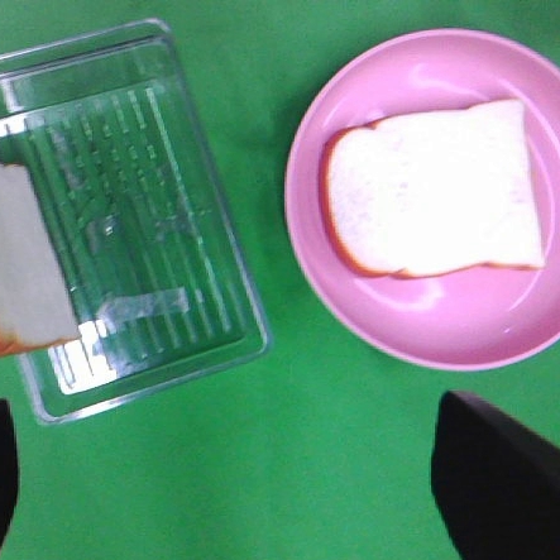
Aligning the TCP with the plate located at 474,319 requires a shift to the right.
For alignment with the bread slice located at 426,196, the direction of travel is right.
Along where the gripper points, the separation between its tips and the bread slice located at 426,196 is 27.3cm.
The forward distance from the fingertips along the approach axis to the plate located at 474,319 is 26.4cm.
